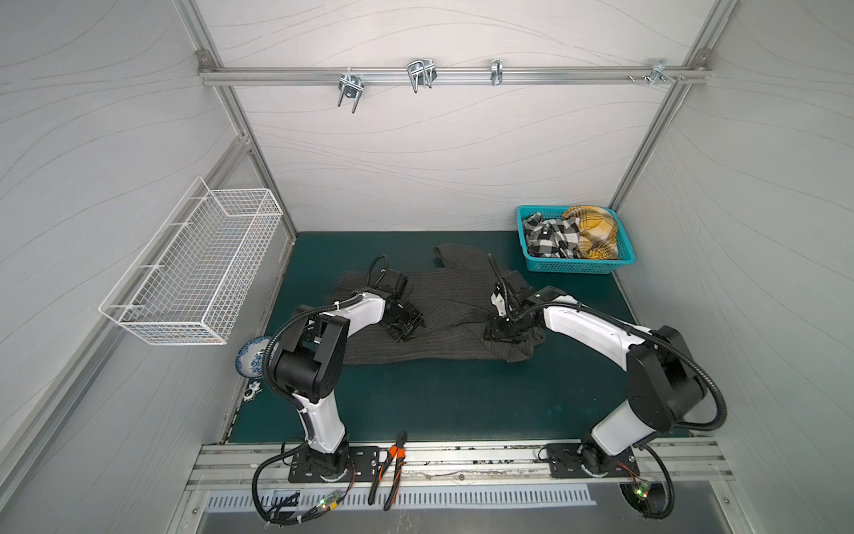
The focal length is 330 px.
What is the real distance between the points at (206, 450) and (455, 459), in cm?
59.7
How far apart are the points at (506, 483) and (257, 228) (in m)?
0.79
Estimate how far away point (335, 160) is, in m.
1.04
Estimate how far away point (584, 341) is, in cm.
57.2
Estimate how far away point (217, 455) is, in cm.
77.4
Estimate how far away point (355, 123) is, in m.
0.95
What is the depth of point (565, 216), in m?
1.17
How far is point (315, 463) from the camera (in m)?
0.69
